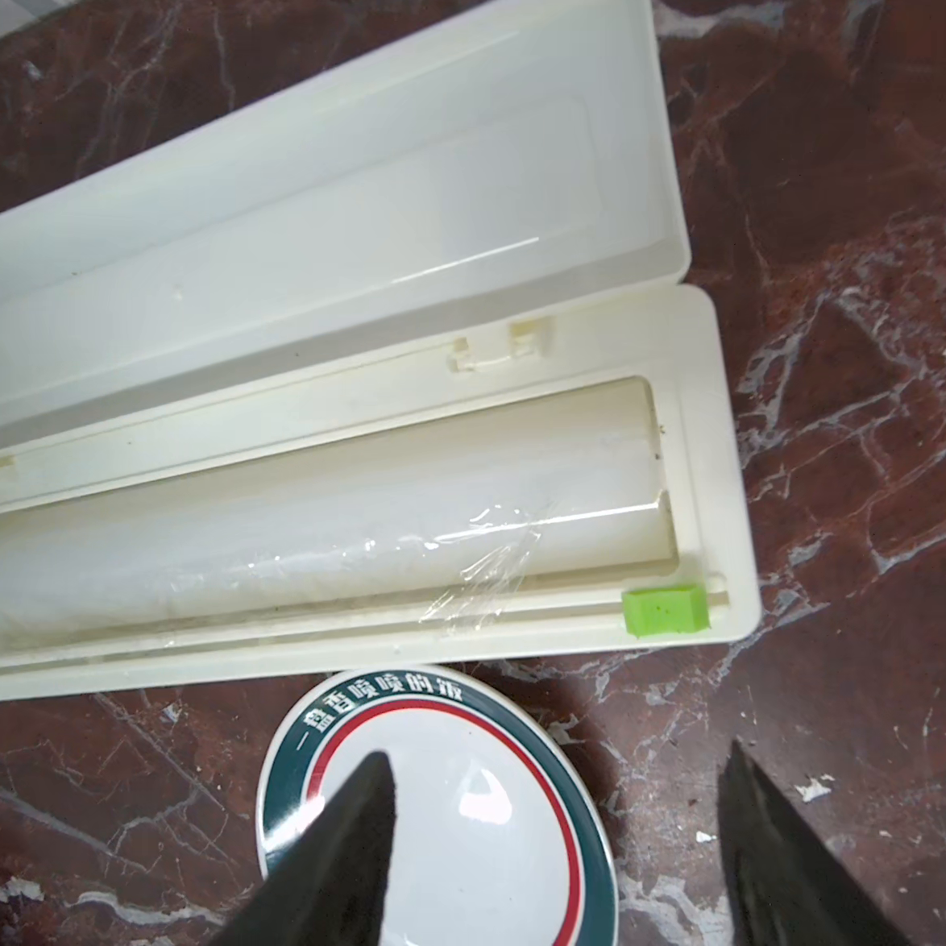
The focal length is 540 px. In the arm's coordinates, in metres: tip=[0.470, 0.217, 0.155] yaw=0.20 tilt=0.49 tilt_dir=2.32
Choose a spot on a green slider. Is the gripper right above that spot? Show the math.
Green slider: pixel (664, 608)
Going straight down, the gripper lands at: (616, 641)
Error right in the image ≈ 0.014 m
Error up in the image ≈ 0.013 m
Image right, in the arm's axes = (cos(yaw), sin(yaw)) = (cos(0.20), sin(0.20)) = (0.980, 0.199)
Image up, in the arm's axes = (-sin(yaw), cos(yaw)) = (-0.199, 0.980)
Move = error right · image right + error up · image up = 0.014 · (0.980, 0.199) + 0.013 · (-0.199, 0.980) = (0.011, 0.016) m
New position = tip + move = (0.470, 0.217) + (0.011, 0.016) = (0.481, 0.233) m
Length of the move = √(0.011² + 0.016²) = 0.019 m
Lined up (within 0.02 m)? 0.019 < 0.02, so yes
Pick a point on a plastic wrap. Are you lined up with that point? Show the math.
Plastic wrap: pixel (492, 556)
Going straight down, the gripper lands at: (616, 641)
Error right in the image ≈ -0.039 m
Error up in the image ≈ 0.021 m
Image right, in the arm's axes = (cos(yaw), sin(yaw)) = (cos(0.20), sin(0.20)) = (0.980, 0.199)
Image up, in the arm's axes = (-sin(yaw), cos(yaw)) = (-0.199, 0.980)
Move = error right · image right + error up · image up = -0.039 · (0.980, 0.199) + 0.021 · (-0.199, 0.980) = (-0.042, 0.013) m
New position = tip + move = (0.470, 0.217) + (-0.042, 0.013) = (0.428, 0.230) m
Length of the move = √((-0.042)² + 0.013²) = 0.044 m
Lined up (within 0.02 m)? 0.044 ≥ 0.02, so no
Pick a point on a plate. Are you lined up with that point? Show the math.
Plate: pixel (483, 850)
Going straight down, the gripper lands at: (616, 641)
Error right in the image ≈ -0.074 m
Error up in the image ≈ -0.128 m
Image right, in the arm's axes = (cos(yaw), sin(yaw)) = (cos(0.20), sin(0.20)) = (0.980, 0.199)
Image up, in the arm's axes = (-sin(yaw), cos(yaw)) = (-0.199, 0.980)
Move = error right · image right + error up · image up = -0.074 · (0.980, 0.199) + (-0.128) · (-0.199, 0.980) = (-0.047, -0.140) m
New position = tip + move = (0.470, 0.217) + (-0.047, -0.140) = (0.423, 0.077) m
Length of the move = √((-0.047)² + (-0.140)²) = 0.148 m
Lined up (within 0.02 m)? 0.148 ≥ 0.02, so no
